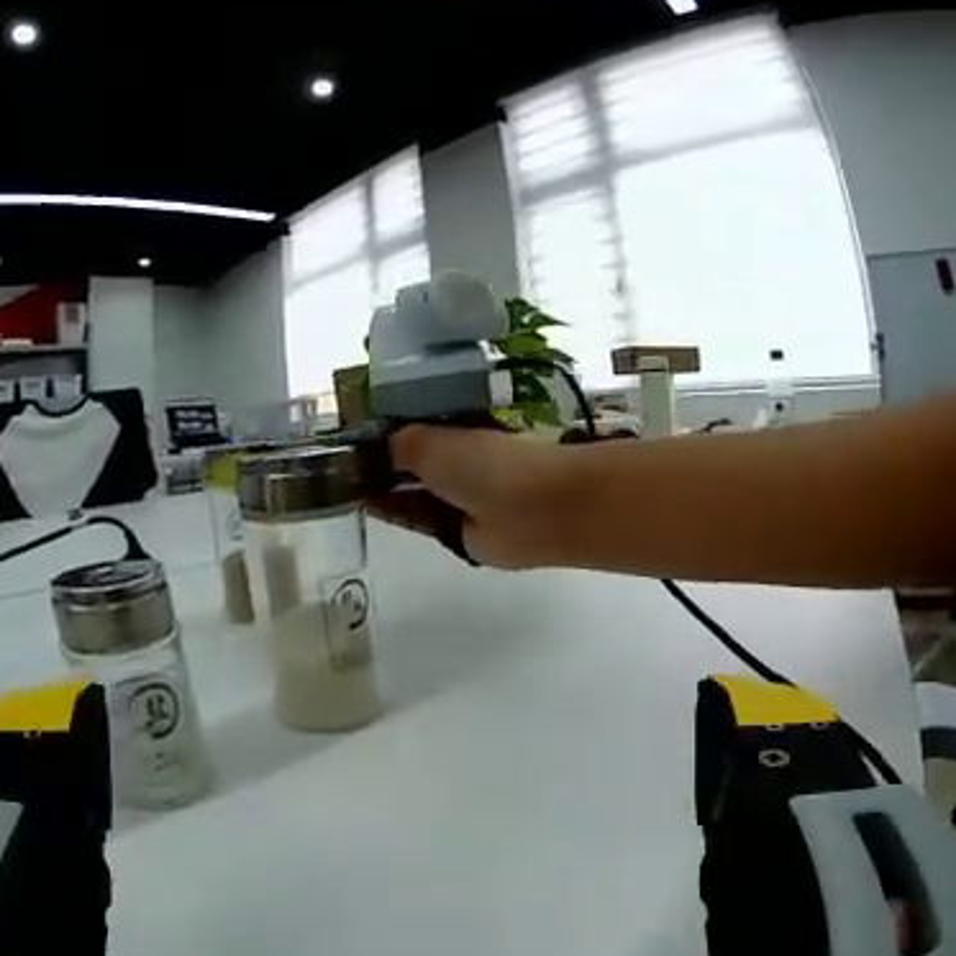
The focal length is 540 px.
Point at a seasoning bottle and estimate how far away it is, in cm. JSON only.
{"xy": [301, 493], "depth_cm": 20.8}
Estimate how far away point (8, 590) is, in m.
0.41
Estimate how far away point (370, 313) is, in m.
3.67
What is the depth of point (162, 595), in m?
0.17
